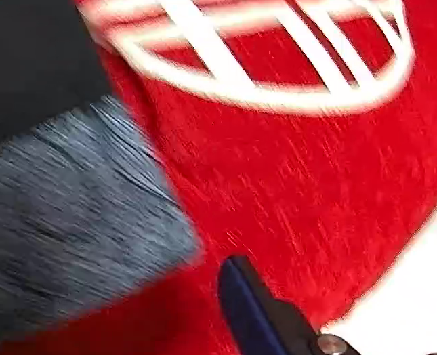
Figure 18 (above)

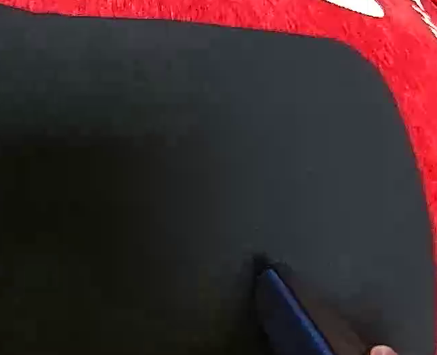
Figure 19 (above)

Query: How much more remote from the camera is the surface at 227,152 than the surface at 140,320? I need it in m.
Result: 0.033 m
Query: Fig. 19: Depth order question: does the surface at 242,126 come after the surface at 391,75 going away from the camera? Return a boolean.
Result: false
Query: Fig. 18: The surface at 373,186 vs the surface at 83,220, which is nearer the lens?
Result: the surface at 83,220
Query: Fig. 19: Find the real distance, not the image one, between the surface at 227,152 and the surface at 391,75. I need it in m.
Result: 0.190 m
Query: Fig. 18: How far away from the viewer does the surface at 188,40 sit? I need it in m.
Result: 0.250 m
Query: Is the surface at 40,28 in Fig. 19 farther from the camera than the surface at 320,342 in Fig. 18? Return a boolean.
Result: true
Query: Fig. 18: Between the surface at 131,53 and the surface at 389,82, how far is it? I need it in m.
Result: 0.196 m
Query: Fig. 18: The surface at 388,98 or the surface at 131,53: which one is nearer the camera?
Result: the surface at 131,53
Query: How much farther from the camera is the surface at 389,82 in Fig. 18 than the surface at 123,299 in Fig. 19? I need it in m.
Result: 0.194 m
